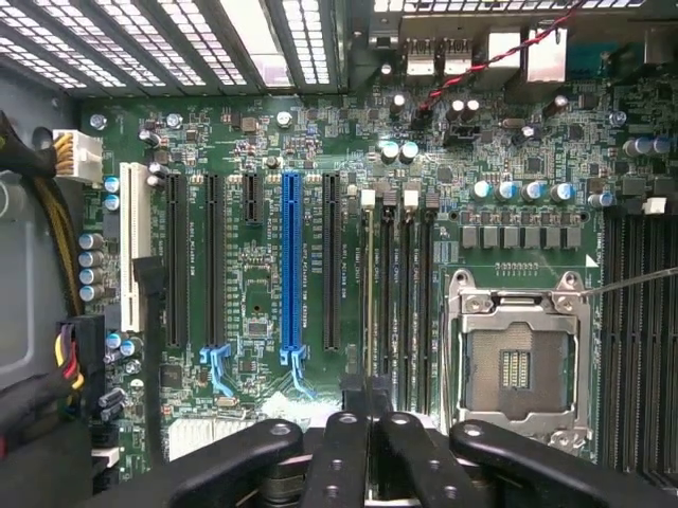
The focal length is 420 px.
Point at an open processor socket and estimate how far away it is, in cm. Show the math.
Pixel: (516, 365)
Edge pixels: (456, 360), (590, 362)
Size in the image = sqrt((590 - 456)^2 + (362 - 360)^2) = 134 px
Physical size: about 7.0 cm
Distance = focal length * physical size / size in the image = 420 * 7.0 / 134 = 21.9 cm
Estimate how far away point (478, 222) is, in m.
0.21
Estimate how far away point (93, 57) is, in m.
0.18
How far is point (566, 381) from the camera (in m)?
0.21
